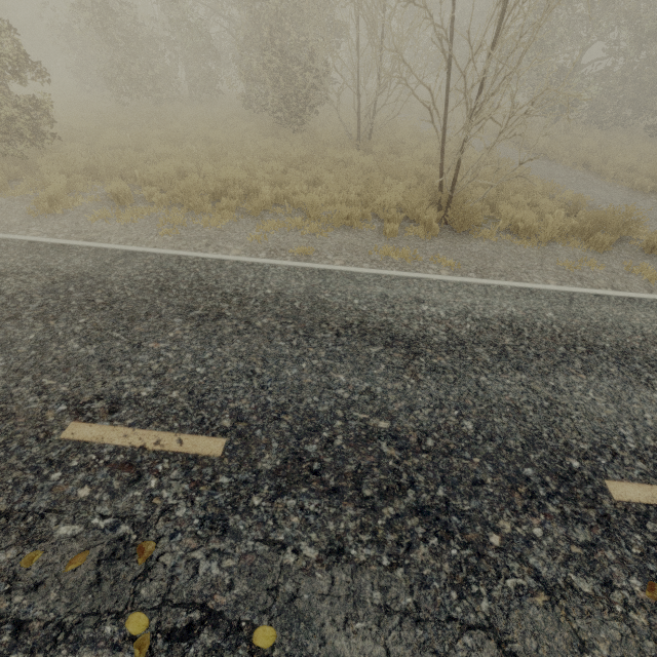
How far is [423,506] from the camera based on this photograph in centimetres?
274

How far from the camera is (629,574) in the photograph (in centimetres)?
246

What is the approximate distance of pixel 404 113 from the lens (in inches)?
871

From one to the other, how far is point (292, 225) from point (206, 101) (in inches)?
629

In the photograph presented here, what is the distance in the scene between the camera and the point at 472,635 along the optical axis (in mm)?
2156

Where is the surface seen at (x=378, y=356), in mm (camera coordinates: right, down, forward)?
(614, 348, 4051)

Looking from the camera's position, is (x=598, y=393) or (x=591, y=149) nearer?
(x=598, y=393)

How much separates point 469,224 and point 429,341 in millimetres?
4427

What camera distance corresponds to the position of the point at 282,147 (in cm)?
1120

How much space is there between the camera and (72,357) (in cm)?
376

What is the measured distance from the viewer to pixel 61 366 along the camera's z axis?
364 centimetres

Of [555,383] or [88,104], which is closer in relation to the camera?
[555,383]

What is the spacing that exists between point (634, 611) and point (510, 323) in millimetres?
3238

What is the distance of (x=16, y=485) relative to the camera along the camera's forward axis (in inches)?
106

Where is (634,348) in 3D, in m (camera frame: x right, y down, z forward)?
(4.18, 0.27, 4.48)

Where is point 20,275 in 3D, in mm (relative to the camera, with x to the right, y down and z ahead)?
(-4684, -803, 4988)

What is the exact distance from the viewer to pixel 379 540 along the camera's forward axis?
2535 millimetres

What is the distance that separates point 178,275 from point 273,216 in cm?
328

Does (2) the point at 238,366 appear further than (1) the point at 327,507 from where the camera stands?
Yes

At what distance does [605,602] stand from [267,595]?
7.81 ft

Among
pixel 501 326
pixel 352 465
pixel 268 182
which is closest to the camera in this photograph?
pixel 352 465

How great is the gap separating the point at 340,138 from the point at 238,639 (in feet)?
49.2

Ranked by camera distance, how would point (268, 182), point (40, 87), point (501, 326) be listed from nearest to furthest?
point (501, 326) < point (268, 182) < point (40, 87)
